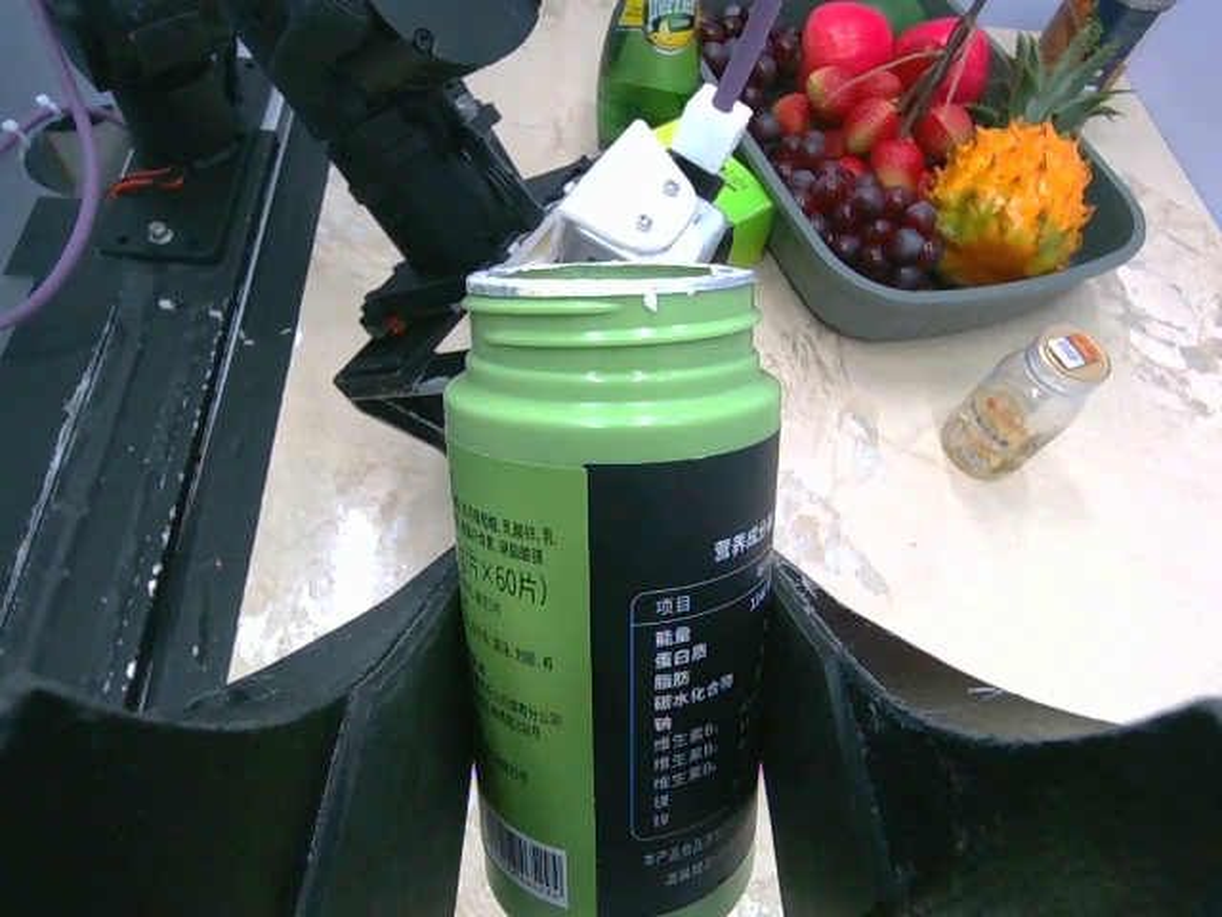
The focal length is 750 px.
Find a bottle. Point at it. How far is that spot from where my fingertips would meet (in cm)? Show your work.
Where the fingertips would meet: pixel (619, 560), depth ≈ 14.9 cm
Bottle: pixel (613, 409), depth ≈ 8.9 cm
Ahead = object depth - fingertip depth = 8.9 - 14.9 = -6.0 cm
Right of the fingertips ≈ 0.0 cm
Down from the fingertips ≈ -2.5 cm
Straight-line distance = √(ahead² + right² + down²) = √((-6.0)² + 0.0² + (-2.5)²) = 6.5 cm
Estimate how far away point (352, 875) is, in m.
0.074
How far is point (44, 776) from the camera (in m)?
0.038
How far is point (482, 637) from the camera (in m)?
0.106
